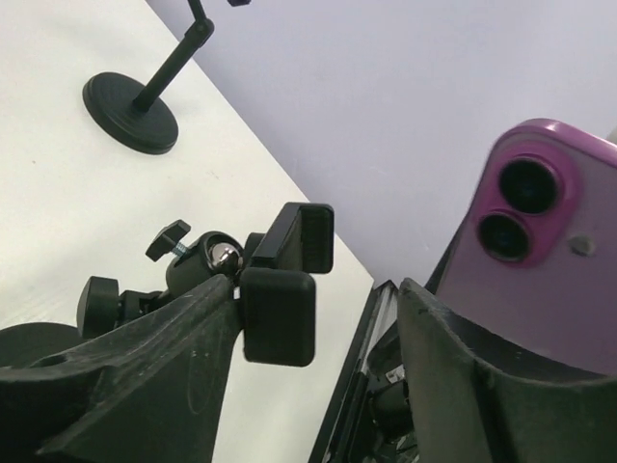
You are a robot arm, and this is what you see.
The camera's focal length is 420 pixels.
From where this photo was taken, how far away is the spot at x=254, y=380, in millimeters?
421
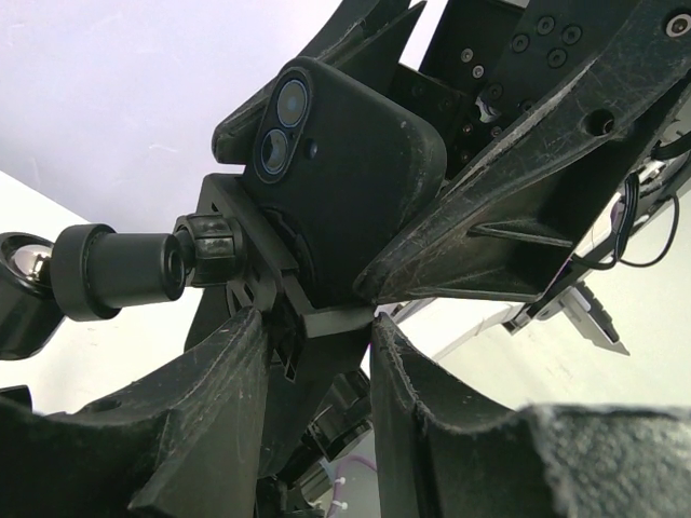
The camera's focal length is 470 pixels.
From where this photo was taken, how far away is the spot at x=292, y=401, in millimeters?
164
